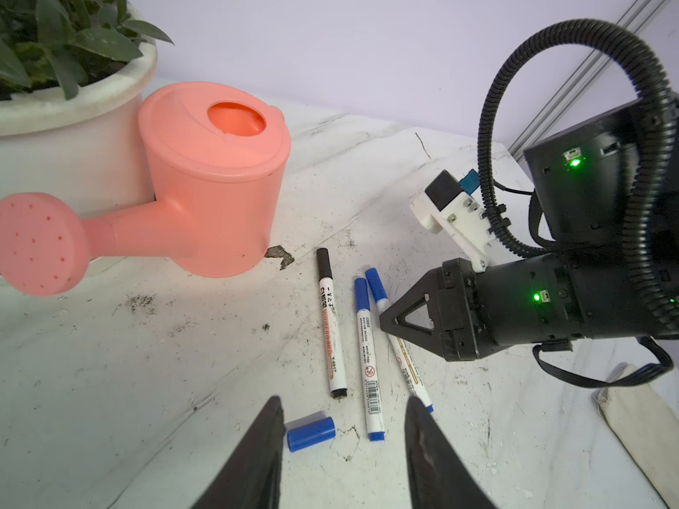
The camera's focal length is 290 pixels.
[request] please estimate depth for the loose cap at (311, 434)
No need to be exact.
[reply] About 0.21 m from the camera.
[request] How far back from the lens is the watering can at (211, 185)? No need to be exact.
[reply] Maybe 0.18 m.
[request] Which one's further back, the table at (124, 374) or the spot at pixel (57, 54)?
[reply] The table at (124, 374) is further away.
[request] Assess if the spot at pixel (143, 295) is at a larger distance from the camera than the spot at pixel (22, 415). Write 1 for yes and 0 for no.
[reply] 1
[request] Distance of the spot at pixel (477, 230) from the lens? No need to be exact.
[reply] 0.24 m, roughly.
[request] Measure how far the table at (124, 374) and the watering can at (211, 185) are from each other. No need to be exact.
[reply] 0.14 m or so.
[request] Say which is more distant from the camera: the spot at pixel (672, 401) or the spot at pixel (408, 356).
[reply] The spot at pixel (672, 401), by depth.
